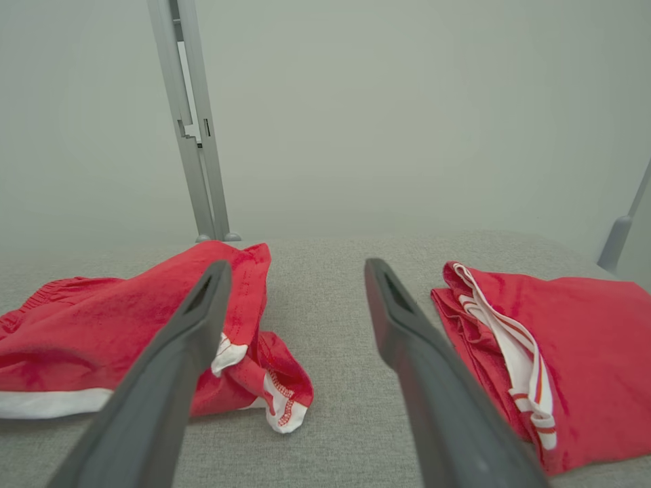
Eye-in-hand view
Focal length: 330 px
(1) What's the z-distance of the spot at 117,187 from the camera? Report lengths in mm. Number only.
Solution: 707
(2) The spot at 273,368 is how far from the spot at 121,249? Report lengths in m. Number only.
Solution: 0.349
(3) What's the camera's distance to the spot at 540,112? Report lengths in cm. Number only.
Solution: 72.2
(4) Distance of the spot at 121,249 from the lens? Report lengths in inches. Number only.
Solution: 17.8
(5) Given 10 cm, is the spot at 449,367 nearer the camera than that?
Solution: Yes.
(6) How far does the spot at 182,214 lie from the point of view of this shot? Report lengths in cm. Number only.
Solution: 75.1
